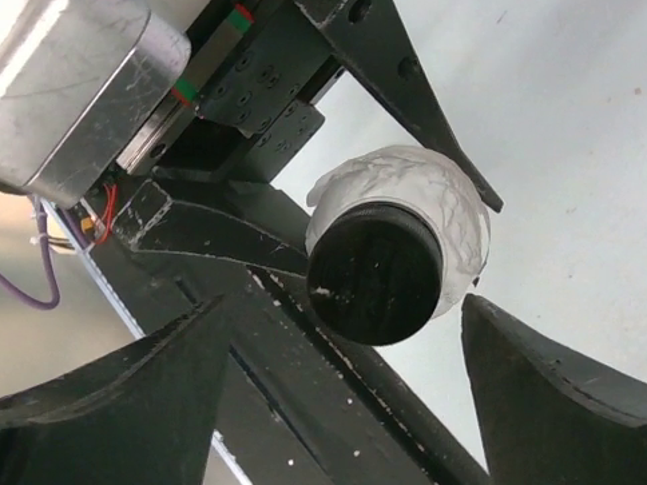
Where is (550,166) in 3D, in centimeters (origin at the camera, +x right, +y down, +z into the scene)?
(15.1, -5.1, 34.1)

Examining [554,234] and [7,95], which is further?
[554,234]

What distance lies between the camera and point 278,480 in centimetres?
40.7

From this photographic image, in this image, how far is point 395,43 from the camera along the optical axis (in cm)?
15.4

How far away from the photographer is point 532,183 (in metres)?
0.35

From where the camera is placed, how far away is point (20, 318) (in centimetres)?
55.5

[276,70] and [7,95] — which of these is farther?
[276,70]

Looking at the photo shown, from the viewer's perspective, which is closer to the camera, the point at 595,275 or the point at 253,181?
the point at 253,181

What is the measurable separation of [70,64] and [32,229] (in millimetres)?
534

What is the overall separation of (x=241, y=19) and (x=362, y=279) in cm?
7.8

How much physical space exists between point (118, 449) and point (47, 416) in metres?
0.01

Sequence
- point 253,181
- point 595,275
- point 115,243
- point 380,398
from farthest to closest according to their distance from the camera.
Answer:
point 115,243 → point 380,398 → point 595,275 → point 253,181

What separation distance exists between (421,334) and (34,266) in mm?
414

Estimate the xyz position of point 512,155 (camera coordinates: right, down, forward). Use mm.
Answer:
(130, -60, 352)

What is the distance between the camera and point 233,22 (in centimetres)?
13.9

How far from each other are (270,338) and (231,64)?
307 mm

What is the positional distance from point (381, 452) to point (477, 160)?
0.723 feet

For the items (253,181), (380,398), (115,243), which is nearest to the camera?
(253,181)

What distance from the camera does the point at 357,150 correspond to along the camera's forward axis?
1.324 feet

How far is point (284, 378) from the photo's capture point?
1.362 ft

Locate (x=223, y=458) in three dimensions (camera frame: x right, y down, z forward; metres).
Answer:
(-0.082, 0.179, 0.434)

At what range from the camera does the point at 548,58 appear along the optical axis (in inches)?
13.66

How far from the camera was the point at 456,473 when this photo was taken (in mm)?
358
